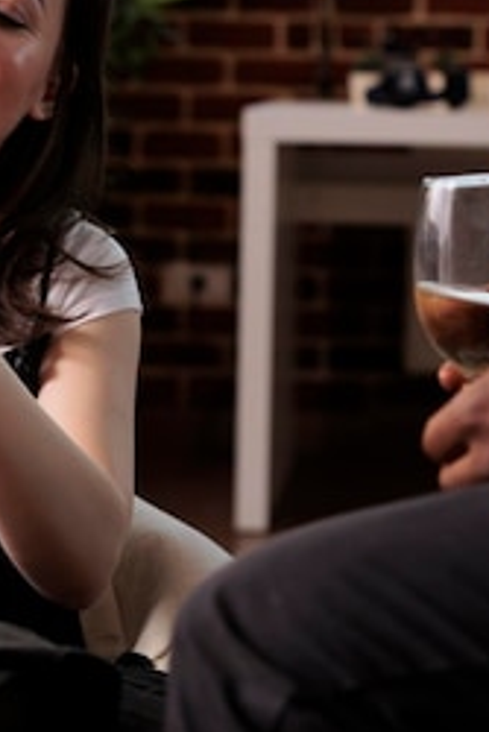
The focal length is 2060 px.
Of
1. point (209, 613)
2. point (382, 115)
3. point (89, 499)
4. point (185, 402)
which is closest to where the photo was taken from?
point (209, 613)

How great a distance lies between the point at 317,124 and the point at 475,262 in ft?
8.30

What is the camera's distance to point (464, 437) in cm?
117

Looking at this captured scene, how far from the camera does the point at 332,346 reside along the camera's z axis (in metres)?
5.32

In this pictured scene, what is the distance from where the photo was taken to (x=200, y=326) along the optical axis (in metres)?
5.31

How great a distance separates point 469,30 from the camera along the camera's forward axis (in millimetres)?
5164

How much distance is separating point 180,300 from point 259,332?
4.88 feet

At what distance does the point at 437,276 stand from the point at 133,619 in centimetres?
60

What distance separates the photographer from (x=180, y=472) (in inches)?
177

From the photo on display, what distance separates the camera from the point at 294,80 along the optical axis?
17.1ft

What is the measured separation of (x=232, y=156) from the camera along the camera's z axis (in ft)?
17.2

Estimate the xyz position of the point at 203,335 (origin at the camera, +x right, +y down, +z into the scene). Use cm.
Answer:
(-11, -8, 532)

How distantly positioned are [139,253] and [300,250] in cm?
42

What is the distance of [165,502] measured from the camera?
4.18m

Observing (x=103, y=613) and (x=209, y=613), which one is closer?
(x=209, y=613)

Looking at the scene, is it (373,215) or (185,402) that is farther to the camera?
(185,402)

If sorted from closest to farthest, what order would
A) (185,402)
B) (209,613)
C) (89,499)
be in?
(209,613) < (89,499) < (185,402)

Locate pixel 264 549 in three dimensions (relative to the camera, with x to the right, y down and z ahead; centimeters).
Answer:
(1, 10, 111)

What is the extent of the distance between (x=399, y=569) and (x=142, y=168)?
425 cm

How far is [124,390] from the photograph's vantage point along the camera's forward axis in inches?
67.8

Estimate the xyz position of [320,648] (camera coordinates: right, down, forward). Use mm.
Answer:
(38, 140, 1038)

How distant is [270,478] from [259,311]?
0.33 meters

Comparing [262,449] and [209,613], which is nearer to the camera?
[209,613]
